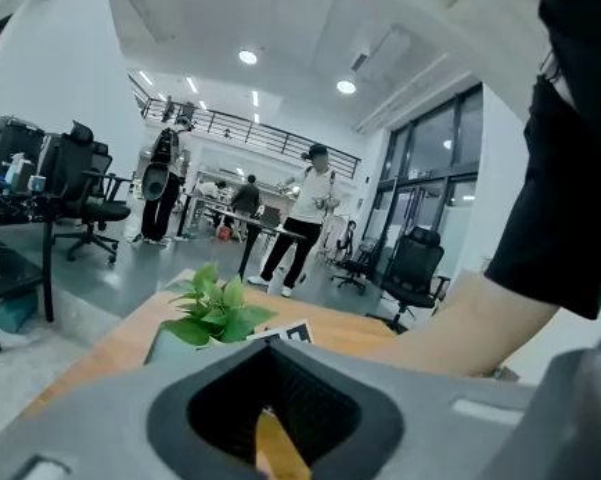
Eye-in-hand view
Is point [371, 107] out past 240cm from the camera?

yes

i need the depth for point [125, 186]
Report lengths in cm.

381.0

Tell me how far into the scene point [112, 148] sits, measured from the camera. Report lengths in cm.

280.2

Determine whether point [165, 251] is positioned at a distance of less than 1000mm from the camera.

no

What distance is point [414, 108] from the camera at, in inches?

172.1

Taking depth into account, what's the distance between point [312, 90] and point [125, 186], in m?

5.832

